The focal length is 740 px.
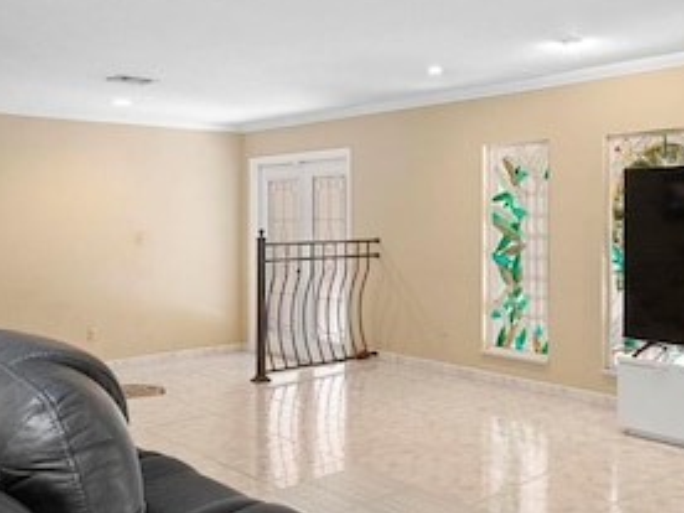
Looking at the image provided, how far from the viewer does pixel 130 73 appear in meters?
5.47

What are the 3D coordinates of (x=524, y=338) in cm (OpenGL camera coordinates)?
(144, -64, -567)

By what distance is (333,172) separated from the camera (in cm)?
739

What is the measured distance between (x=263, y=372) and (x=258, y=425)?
4.60 feet

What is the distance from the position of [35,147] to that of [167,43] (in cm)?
319

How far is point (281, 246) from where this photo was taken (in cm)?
758

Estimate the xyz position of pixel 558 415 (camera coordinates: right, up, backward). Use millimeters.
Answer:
(1471, -1067, -4867)

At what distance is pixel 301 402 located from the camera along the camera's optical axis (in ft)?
18.3

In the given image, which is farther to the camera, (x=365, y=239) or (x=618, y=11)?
(x=365, y=239)

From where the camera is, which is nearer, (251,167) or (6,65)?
(6,65)

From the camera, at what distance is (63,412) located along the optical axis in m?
1.16

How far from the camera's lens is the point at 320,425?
4.94 m

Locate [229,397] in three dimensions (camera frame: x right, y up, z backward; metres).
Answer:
(-0.79, -1.05, -5.94)

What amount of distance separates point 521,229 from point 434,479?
2.47 metres

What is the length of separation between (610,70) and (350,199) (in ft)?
9.89

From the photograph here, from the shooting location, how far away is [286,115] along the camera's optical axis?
7.50 metres

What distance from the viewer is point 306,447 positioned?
450 cm

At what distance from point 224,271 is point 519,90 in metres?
4.09

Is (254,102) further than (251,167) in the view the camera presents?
No

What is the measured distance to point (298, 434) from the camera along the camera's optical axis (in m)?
4.76

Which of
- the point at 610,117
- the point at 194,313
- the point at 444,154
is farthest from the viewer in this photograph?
the point at 194,313

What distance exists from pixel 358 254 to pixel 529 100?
236cm

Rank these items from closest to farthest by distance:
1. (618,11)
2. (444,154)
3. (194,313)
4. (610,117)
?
1. (618,11)
2. (610,117)
3. (444,154)
4. (194,313)
